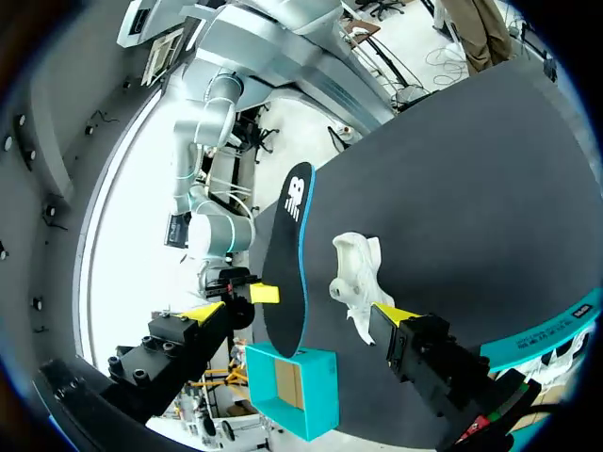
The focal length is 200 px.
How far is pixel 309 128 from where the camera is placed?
7.372 feet

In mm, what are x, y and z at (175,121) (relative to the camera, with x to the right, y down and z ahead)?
(-313, -277, 373)

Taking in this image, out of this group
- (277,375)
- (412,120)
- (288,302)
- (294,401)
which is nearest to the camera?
(288,302)

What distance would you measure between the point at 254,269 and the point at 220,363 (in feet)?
8.727

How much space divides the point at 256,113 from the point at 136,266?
149.21 inches

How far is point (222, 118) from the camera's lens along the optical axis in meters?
0.427

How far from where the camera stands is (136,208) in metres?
2.410

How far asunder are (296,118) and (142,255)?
3098 millimetres

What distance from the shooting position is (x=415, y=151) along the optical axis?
0.445 metres

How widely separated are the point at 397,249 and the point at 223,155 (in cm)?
432.7

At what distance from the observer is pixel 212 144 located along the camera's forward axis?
1.527 ft

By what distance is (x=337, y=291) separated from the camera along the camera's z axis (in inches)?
16.72

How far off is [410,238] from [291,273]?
34.3cm

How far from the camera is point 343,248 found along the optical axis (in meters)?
0.498

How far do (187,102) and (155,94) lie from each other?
13.656 ft

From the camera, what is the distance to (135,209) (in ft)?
7.861

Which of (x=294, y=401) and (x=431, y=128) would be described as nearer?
(x=431, y=128)

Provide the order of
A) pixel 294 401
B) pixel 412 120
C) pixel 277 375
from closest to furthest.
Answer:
1. pixel 412 120
2. pixel 294 401
3. pixel 277 375

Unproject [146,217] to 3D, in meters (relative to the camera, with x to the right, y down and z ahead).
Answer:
(-2.472, -0.223, 2.509)

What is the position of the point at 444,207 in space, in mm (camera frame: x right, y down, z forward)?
(334, -54, 371)

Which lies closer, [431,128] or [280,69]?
[431,128]

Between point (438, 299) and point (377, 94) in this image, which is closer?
point (438, 299)

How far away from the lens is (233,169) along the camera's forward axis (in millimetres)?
4001
